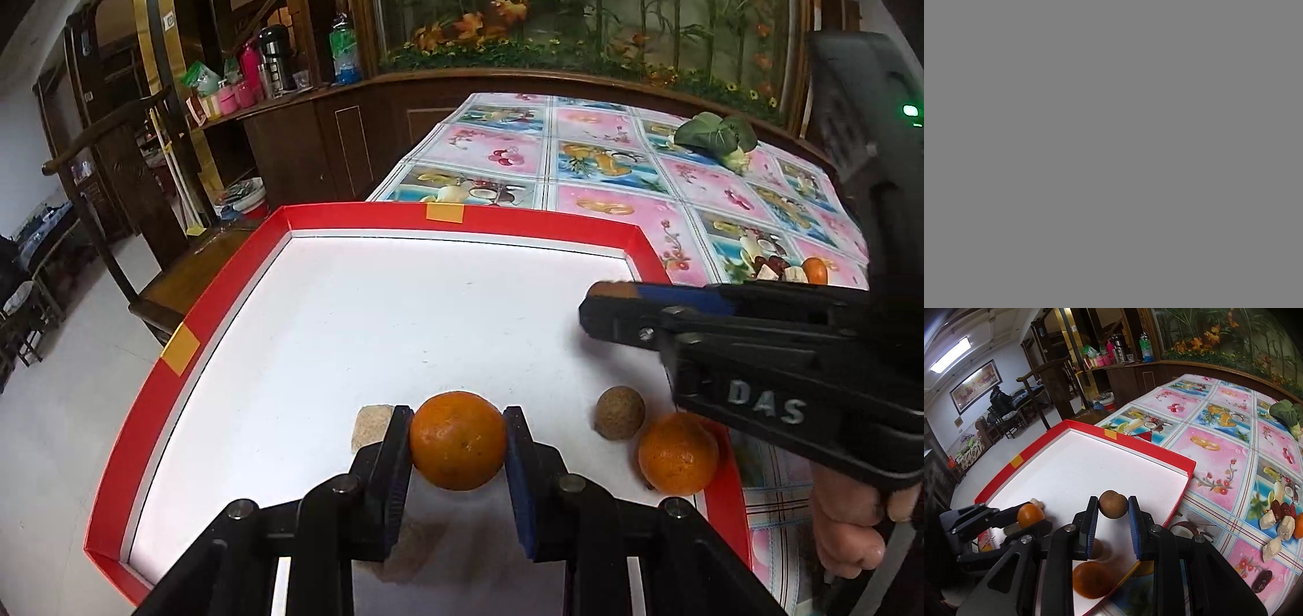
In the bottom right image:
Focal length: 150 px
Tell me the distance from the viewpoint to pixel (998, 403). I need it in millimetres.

2120 mm

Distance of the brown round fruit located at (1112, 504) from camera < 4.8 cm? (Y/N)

N

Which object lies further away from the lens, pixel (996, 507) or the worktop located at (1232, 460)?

pixel (996, 507)

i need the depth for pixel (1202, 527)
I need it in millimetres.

118 mm

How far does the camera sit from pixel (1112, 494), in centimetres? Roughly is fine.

12 cm

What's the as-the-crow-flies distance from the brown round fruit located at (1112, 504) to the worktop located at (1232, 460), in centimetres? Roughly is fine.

18 cm

